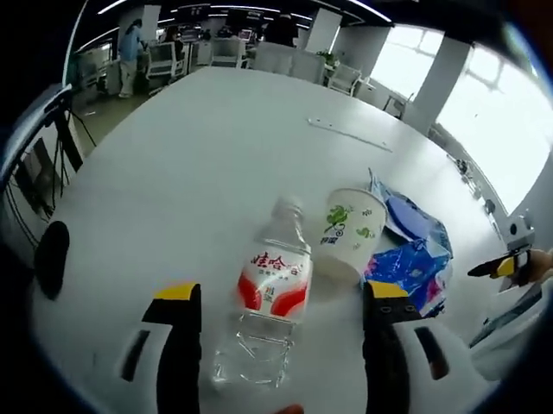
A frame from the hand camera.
straight-line distance the point at (347, 258) to the paper cup located at (353, 226):
3 cm
Euclidean distance the point at (249, 74) to the point at (339, 84):
272 cm
the paper cup located at (353, 226) camera distance:
15 cm
the point at (208, 126) or the point at (339, 84) nearer camera:
the point at (208, 126)
the point at (329, 121) depth value:
46 cm
farther from viewpoint the point at (336, 207) vs the point at (204, 203):
the point at (204, 203)
the point at (347, 258) depth estimate:
14 cm
